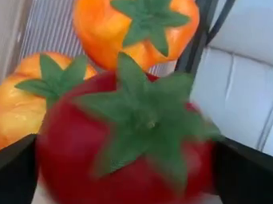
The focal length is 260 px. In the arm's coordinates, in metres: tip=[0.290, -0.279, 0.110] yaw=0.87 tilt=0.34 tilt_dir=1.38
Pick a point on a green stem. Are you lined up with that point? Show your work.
Green stem: pixel (125, 156)
Where the gripper would land: (123, 147)
Offset right in the picture: about -0.013 m
Offset up in the picture: about 0.010 m (measured in the arm's xy plane; from this camera angle, the point appears below the landing spot)
Picture right, in the arm's axes = (cos(yaw), sin(yaw)) = (cos(0.87), sin(0.87)) = (0.645, 0.764)
Picture up, in the arm's axes = (-sin(yaw), cos(yaw)) = (-0.764, 0.645)
Move = offset right * picture right + offset up * picture up = -0.013 * (0.645, 0.764) + 0.010 * (-0.764, 0.645) = (-0.016, -0.003) m
New position = tip + move = (0.290, -0.279) + (-0.016, -0.003) = (0.274, -0.282) m
Distance to move = sqrt((-0.016)^2 + (-0.003)^2) = 0.016 m
Lined up (within 0.02 m)? 0.016 < 0.02, so yes
